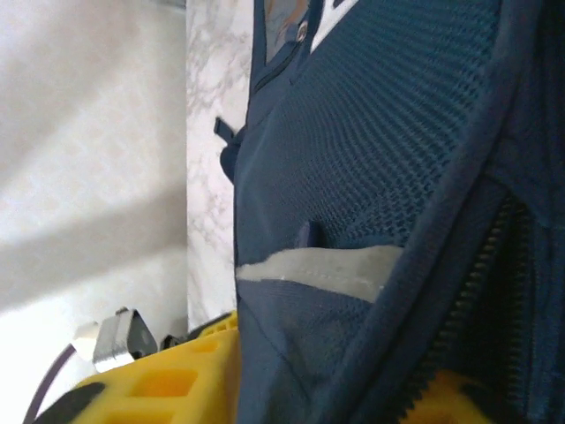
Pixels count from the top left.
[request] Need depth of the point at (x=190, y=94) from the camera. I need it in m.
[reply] 0.643 metres
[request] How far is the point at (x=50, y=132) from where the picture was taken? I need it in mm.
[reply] 602 millimetres
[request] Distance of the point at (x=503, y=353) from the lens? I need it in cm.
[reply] 6.7 centimetres
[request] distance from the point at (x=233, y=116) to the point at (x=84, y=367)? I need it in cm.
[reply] 57.2 centimetres
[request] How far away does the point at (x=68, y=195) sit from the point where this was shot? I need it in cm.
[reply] 62.9 centimetres
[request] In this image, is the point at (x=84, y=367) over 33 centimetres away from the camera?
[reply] yes
